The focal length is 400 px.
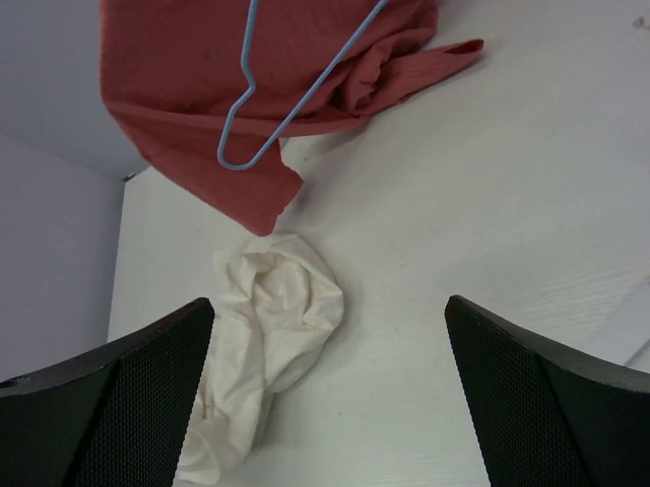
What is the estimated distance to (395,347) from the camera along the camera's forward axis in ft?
1.507

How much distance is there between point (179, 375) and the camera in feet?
0.393

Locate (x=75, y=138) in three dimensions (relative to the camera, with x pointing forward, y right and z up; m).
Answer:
(0.885, -0.577, 0.250)

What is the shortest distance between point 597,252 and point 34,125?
1035 mm

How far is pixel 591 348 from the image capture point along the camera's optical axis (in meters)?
0.334

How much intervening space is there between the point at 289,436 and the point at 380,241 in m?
0.275

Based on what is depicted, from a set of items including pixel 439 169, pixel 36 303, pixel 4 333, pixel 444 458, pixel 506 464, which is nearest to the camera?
pixel 506 464

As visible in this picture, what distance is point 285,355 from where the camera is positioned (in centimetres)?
48.0

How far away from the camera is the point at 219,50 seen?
1.289 feet

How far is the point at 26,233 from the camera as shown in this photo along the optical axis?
32.71 inches

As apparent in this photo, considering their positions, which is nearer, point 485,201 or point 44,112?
point 485,201

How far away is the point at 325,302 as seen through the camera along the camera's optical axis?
486 mm

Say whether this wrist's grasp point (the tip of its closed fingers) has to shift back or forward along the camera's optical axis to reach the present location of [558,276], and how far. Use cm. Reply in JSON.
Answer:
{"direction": "forward", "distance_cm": 23.1}

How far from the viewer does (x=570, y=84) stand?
42.3 cm

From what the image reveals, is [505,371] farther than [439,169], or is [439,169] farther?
[439,169]

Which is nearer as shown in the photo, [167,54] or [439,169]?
[167,54]

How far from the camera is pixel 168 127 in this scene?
410mm

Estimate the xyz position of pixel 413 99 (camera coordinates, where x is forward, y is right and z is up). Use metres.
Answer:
(0.540, 0.110, 0.204)

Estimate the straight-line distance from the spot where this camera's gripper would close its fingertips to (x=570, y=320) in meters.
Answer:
0.312

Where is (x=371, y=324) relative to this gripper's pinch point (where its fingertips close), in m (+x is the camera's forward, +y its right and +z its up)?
(0.337, 0.048, -0.073)

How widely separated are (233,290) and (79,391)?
18.75 inches

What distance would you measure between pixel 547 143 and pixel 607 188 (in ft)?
0.255

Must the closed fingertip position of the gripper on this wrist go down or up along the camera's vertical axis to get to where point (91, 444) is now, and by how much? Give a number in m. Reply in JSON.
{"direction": "down", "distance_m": 0.021}

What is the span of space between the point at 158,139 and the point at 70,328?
0.640m

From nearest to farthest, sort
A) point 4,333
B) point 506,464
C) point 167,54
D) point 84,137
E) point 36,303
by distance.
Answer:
point 506,464
point 167,54
point 4,333
point 36,303
point 84,137

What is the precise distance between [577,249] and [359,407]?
0.945 feet

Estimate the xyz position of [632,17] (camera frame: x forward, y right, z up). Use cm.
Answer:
(40.4, 30.6, 23.7)
